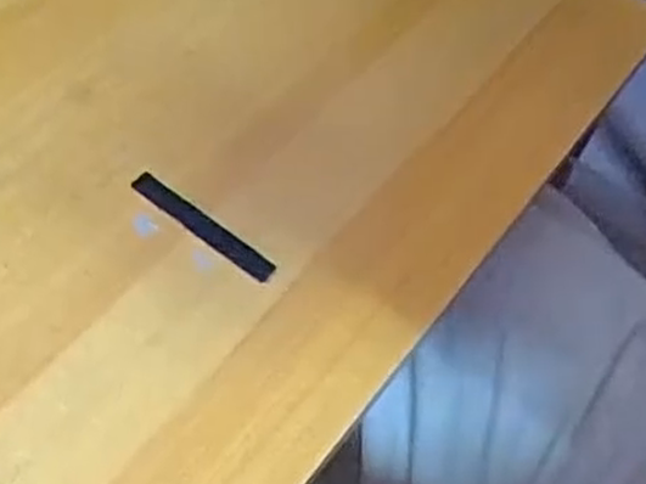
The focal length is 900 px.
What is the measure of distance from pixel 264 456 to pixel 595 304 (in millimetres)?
185

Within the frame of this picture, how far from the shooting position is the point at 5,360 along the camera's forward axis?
1.035 feet

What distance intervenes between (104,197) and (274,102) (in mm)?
112

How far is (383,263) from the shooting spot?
0.370 m

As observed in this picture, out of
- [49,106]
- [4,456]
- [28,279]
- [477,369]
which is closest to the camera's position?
[4,456]

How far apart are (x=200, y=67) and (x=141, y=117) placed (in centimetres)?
4.8

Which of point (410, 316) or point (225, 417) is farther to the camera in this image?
point (410, 316)

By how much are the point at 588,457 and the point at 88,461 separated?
0.219m

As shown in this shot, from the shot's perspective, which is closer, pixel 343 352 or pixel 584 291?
pixel 343 352

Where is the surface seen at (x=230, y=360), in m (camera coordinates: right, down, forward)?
(-0.034, 0.044, 0.333)

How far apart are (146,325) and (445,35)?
10.22 inches

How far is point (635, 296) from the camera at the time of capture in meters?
0.425

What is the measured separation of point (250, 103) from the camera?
16.88 inches

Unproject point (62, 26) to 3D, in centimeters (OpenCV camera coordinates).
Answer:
(-12.4, -10.3, 41.7)

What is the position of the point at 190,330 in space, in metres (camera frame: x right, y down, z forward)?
(-0.050, 0.033, 0.338)

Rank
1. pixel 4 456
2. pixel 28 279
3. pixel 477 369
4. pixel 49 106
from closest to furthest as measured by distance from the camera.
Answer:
pixel 4 456, pixel 28 279, pixel 49 106, pixel 477 369

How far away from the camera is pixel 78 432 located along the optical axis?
306mm

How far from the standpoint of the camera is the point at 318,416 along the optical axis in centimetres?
32.4

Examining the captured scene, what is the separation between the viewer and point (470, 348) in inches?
17.19

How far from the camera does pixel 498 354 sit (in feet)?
1.406

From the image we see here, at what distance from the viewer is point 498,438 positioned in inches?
16.66

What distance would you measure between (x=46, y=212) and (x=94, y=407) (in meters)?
0.089

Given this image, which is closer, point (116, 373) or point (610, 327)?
point (116, 373)
